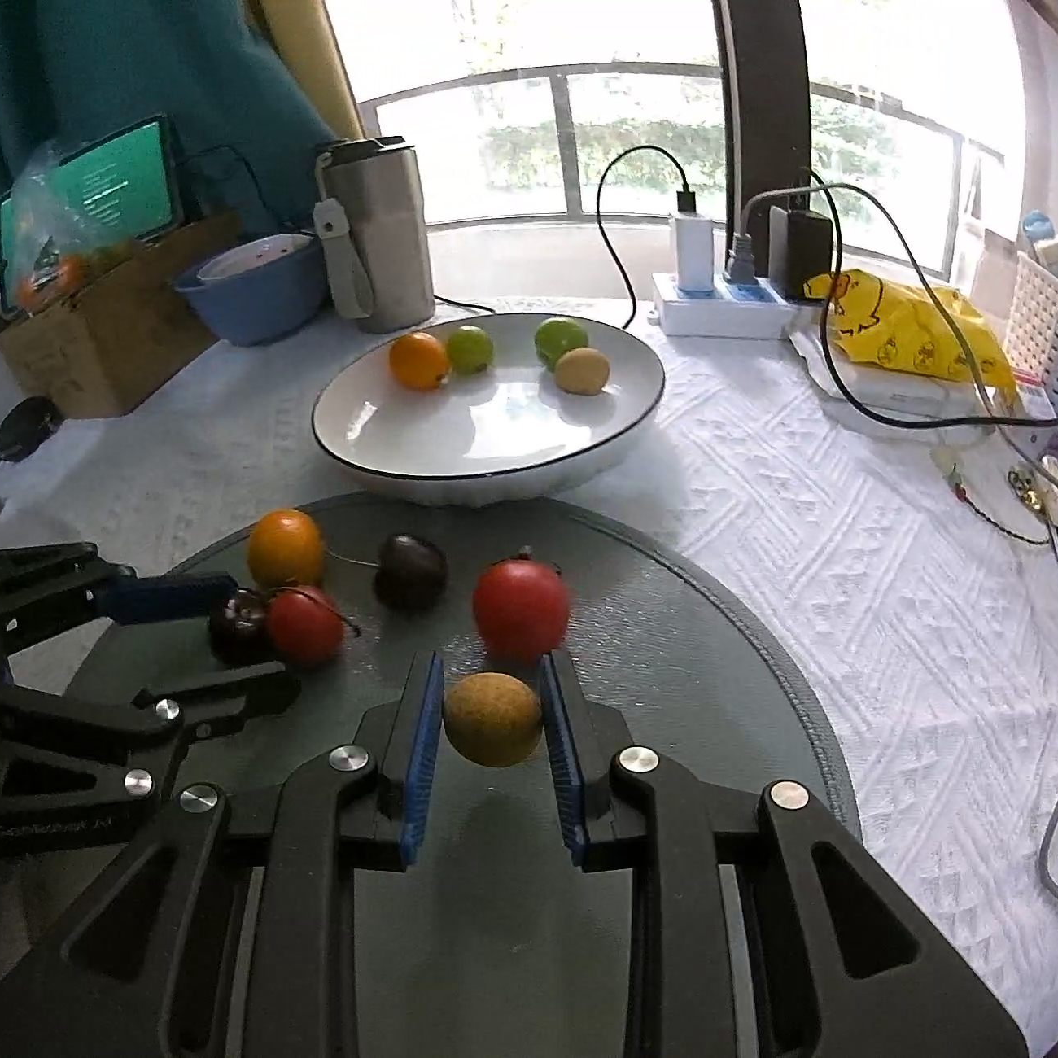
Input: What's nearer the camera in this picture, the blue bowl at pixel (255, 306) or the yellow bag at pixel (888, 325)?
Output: The yellow bag
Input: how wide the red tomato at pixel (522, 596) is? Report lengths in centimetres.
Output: 3.0 cm
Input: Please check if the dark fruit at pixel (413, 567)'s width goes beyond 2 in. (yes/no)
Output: No
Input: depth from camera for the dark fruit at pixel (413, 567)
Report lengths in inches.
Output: 6.6 in
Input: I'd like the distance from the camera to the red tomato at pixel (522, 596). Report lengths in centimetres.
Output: 14.4 cm
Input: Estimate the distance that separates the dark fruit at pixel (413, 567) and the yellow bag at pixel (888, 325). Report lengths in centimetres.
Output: 28.0 cm
